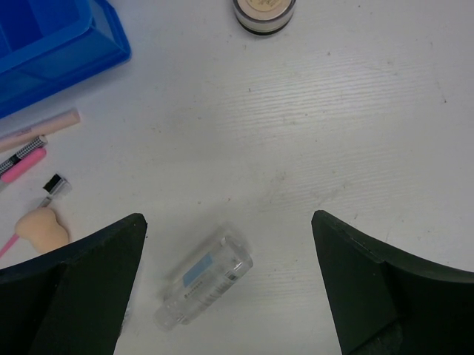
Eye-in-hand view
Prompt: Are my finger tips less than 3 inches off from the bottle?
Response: nope

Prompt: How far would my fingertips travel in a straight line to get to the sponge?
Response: That's about 10.2 inches.

